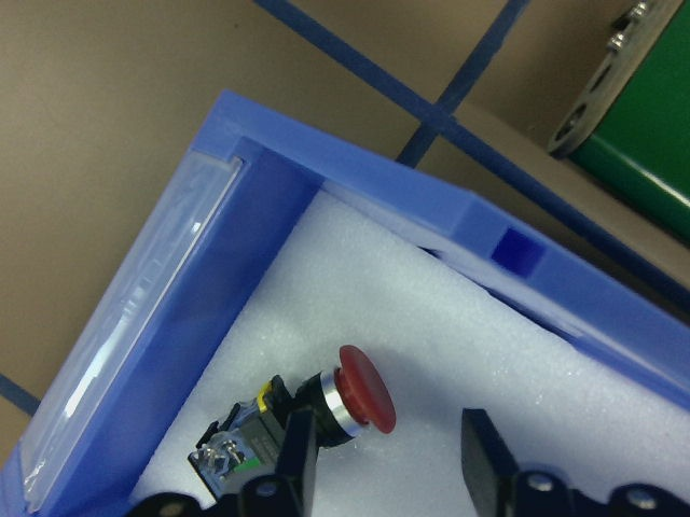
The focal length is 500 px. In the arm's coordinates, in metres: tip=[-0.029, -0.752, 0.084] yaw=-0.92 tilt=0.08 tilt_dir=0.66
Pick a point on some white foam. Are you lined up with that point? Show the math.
White foam: pixel (453, 323)
Spot straight below the gripper: (381, 408)
Gap right in the picture ≈ 0.034 m
Gap up in the picture ≈ 0.027 m
Picture right, in the arm's axes = (cos(yaw), sin(yaw)) = (cos(-0.92), sin(-0.92)) = (0.606, -0.796)
Picture up, in the arm's axes = (-sin(yaw), cos(yaw)) = (0.796, 0.606)
Move = gap right × picture right + gap up × picture up = 0.034 × (0.606, -0.796) + 0.027 × (0.796, 0.606) = (0.042, -0.011) m
New position = tip + move = (-0.029, -0.752) + (0.042, -0.011) = (0.013, -0.763) m
Length of the move = √(0.042² + (-0.011)²) = 0.043 m
Lined up (within 0.02 m)? 0.043 ≥ 0.02, so no
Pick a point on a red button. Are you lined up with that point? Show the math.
Red button: pixel (330, 408)
Spot straight below the gripper: (381, 408)
Gap right in the picture ≈ -0.020 m
Gap up in the picture ≈ 0.002 m
Picture right, in the arm's axes = (cos(yaw), sin(yaw)) = (cos(-0.92), sin(-0.92)) = (0.606, -0.796)
Picture up, in the arm's axes = (-sin(yaw), cos(yaw)) = (0.796, 0.606)
Move = gap right × picture right + gap up × picture up = -0.020 × (0.606, -0.796) + 0.002 × (0.796, 0.606) = (-0.011, 0.017) m
New position = tip + move = (-0.029, -0.752) + (-0.011, 0.017) = (-0.040, -0.735) m
Length of the move = √((-0.011)² + 0.017²) = 0.02025 m
Lined up (within 0.02 m)? 0.02025 ≥ 0.02, so no
